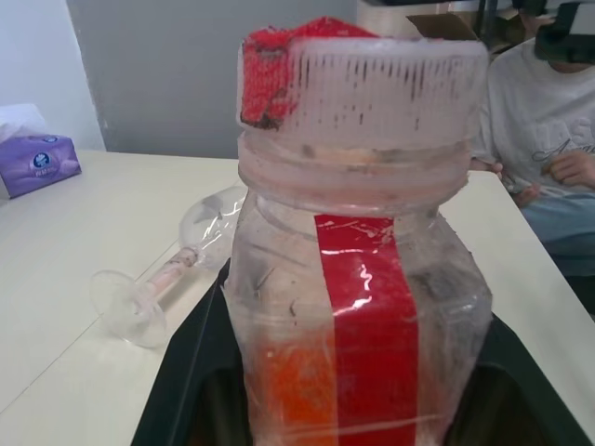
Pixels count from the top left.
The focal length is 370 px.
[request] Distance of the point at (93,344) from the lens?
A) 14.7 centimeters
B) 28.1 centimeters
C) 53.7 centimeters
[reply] B
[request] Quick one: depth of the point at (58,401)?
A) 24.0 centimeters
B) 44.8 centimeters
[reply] A
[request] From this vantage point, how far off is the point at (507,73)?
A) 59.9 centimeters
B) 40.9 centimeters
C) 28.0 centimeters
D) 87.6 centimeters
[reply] D
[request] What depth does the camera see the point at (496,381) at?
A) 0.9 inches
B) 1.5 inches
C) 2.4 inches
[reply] C
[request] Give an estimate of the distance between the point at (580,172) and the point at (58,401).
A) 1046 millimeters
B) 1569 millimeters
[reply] A
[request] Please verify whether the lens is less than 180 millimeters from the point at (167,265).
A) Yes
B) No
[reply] B
